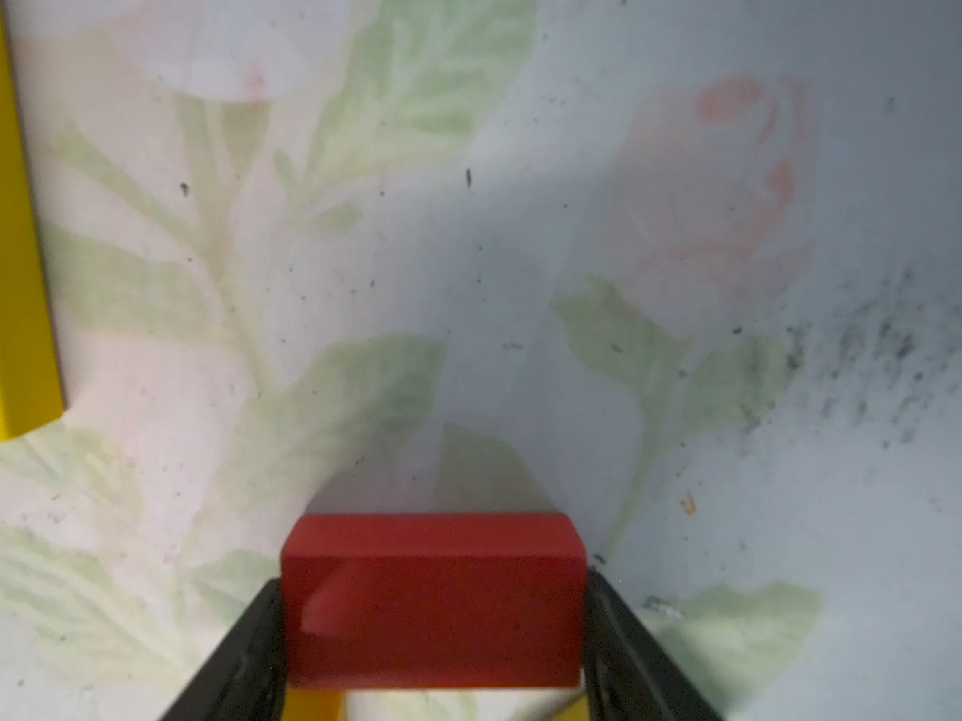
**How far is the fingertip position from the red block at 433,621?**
Straight-line range from the fingertips to the red block at 433,621: 1.2 cm.

